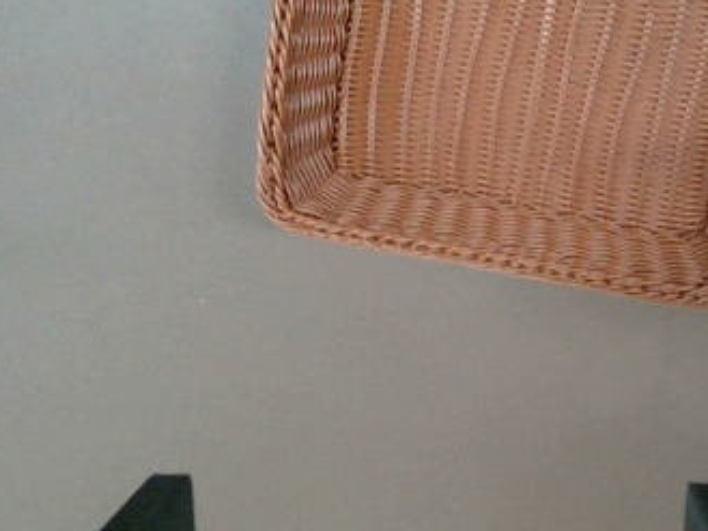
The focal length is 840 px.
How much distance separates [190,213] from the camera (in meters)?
0.65

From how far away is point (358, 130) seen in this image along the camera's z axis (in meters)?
0.60

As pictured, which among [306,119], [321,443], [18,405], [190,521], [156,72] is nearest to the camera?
[190,521]

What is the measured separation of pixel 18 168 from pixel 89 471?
24.6cm

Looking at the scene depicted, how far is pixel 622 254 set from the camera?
0.55 m

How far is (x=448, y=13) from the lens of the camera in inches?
22.27

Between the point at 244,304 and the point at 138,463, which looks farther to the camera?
the point at 138,463

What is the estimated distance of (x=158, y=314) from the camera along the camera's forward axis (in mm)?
671

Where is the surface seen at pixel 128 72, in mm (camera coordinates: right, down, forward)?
(-161, -141, 628)

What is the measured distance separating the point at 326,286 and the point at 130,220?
0.15 m

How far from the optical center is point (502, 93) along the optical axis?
0.57 meters

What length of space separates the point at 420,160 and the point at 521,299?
12.7 cm

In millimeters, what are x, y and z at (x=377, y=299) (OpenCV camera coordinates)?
(19, 25, 633)

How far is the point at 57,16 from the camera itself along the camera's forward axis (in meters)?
0.63

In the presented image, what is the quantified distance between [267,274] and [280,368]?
0.246 ft

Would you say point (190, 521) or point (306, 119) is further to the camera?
point (306, 119)

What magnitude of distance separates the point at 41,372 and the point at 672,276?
487mm

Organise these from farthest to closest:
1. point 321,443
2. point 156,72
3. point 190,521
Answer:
point 321,443 > point 156,72 > point 190,521

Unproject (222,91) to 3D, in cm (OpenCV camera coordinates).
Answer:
(-9.2, -12.6, 61.7)

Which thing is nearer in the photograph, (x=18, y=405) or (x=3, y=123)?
(x=3, y=123)

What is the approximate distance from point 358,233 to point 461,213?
76mm

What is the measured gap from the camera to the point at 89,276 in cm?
67.4

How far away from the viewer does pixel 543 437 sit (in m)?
0.63
